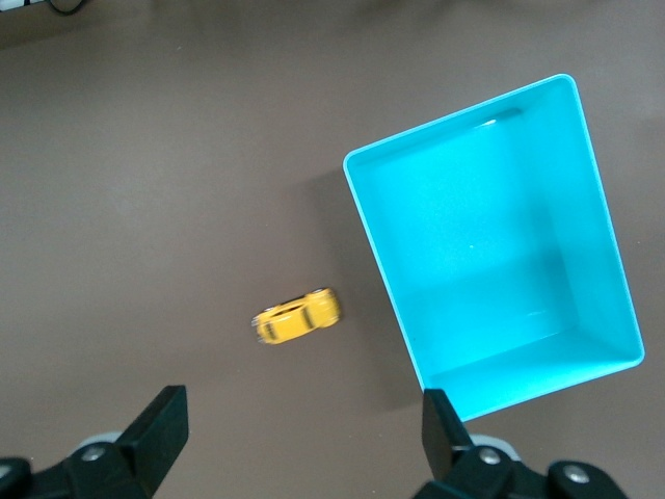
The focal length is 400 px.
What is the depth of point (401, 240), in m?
0.517
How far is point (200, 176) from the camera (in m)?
0.510
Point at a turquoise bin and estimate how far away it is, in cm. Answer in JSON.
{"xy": [481, 203], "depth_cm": 50.8}
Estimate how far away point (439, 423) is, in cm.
12.4
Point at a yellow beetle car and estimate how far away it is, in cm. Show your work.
Position in the image: (296, 317)
Edges: (258, 333), (337, 302)
Apparent span = √((337 - 258)² + (333 - 302)²) = 85 px
Physical span ≈ 10.9 cm
Depth = focal length × physical span / apparent span = 400 × 10.9 / 85 = 51.3 cm
